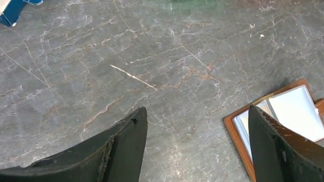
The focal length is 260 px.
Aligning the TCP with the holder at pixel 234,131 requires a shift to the right.
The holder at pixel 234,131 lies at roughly 38.1 cm from the camera.
